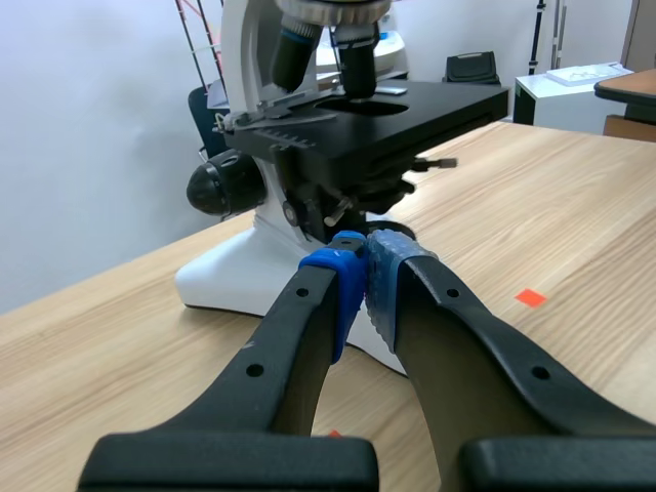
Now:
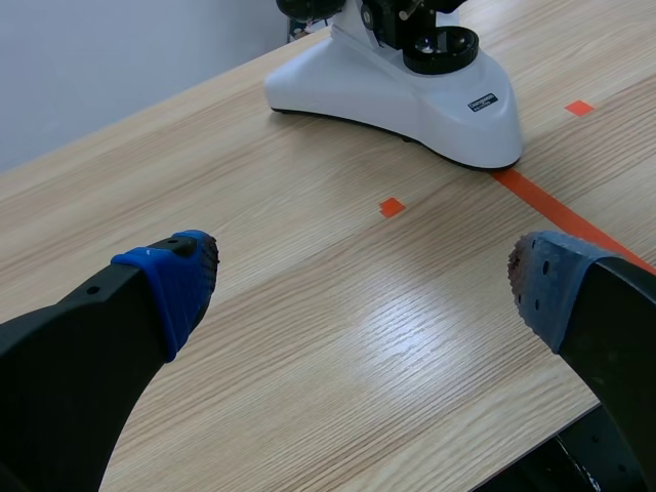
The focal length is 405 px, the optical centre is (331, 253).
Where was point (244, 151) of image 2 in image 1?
[144, 361]
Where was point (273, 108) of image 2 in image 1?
[185, 303]
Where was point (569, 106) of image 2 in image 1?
[519, 295]
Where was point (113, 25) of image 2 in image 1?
[37, 200]
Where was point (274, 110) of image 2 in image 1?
[187, 306]
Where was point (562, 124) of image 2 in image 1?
[518, 318]
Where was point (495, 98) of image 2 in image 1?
hidden
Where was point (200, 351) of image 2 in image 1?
out of view
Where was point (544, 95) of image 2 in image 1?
[490, 283]
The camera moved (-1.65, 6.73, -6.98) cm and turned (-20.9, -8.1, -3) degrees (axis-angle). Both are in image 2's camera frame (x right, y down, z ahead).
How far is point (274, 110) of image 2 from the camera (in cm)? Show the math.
Same point in image 1: (187, 306)
Lens distortion: small
Corrected for the turn = (187, 306) rotated by (20.9, 8.1, 3) degrees = (248, 151)
Shift in y = 151 - 110 = 41 px
Pixels from centre = 151 - 253 = -102 px
Depth = (focal length · move down - pixels from centre · move ahead) / shift = (405 · 6.73 - (-102) · (-6.98)) / 41 = (2725.65 - 711.96) / 41 = 2013.69 / 41 = 49.1 cm
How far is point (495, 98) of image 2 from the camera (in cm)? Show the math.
Same point in image 1: hidden, so can't triangulate
Estimated depth ≈ 33.5 cm
